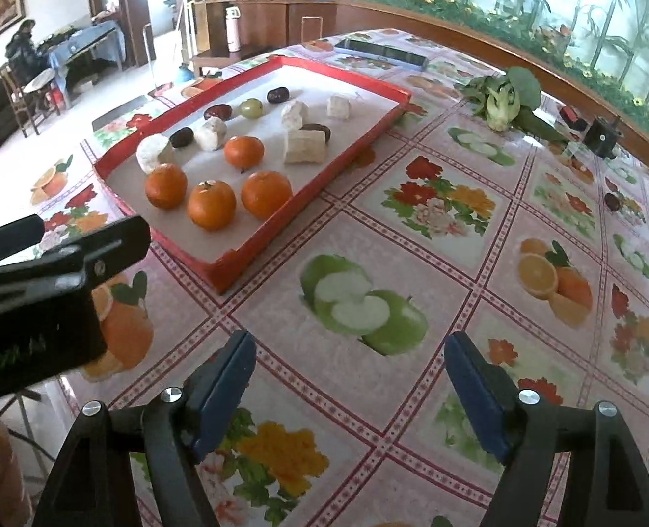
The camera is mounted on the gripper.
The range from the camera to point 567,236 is 0.225 m.
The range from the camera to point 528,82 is 0.335 m.
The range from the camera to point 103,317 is 0.163 m.
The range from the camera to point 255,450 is 0.134 m.
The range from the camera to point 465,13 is 0.843 m.
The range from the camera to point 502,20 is 0.777 m.
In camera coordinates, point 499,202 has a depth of 0.244 m.
